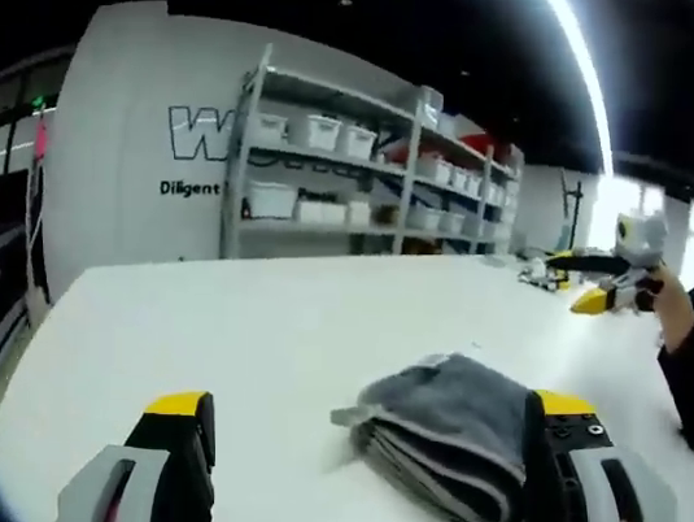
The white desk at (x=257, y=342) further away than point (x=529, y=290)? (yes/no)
No
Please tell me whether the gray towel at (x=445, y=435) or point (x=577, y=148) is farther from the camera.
Point (x=577, y=148)
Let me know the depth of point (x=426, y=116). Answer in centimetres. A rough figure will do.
237 cm
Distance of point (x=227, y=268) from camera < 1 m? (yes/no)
Yes
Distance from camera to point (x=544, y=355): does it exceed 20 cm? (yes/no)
Yes
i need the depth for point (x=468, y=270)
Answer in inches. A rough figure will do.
40 in
